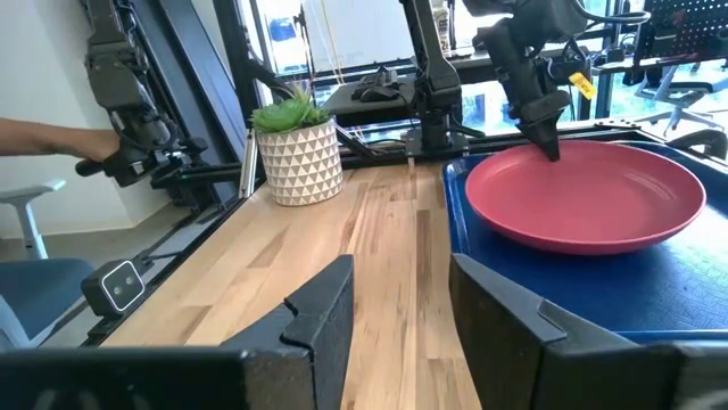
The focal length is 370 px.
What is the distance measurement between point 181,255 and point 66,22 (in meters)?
2.399

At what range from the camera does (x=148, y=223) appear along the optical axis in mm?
2484

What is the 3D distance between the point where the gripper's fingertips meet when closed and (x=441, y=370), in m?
0.213

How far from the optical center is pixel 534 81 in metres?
0.494

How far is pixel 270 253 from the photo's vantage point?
494 mm

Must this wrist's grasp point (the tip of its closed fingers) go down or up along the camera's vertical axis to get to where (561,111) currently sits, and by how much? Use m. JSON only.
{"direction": "up", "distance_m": 0.137}

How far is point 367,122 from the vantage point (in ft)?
3.681

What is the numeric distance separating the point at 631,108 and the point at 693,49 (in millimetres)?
796

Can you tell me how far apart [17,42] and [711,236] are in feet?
9.844

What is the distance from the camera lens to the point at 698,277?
0.336 meters

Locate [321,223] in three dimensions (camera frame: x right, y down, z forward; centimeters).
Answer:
(-7.6, 2.6, 55.3)

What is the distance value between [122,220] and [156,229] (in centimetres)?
30.1

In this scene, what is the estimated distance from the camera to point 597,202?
0.455 m

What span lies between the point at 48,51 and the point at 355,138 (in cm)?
231.7

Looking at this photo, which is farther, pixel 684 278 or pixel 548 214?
pixel 548 214

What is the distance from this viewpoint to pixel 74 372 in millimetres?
34

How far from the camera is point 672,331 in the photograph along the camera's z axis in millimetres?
275

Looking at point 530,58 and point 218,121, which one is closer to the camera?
point 530,58

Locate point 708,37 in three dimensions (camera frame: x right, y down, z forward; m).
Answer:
(2.028, -1.022, 2.215)

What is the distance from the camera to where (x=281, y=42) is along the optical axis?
10.425 feet

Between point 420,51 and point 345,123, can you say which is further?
point 345,123

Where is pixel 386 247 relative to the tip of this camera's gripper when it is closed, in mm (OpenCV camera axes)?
(7, 33, 357)

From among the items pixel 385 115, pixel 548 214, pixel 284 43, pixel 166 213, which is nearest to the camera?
pixel 548 214

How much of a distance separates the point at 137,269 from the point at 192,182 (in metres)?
0.421

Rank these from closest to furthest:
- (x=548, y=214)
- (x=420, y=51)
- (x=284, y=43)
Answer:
(x=548, y=214)
(x=420, y=51)
(x=284, y=43)

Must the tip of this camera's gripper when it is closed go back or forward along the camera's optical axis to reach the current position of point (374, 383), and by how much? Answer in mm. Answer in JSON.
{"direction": "forward", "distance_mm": 175}

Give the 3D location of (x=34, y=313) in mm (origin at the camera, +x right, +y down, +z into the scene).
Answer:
(-882, 281, 956)
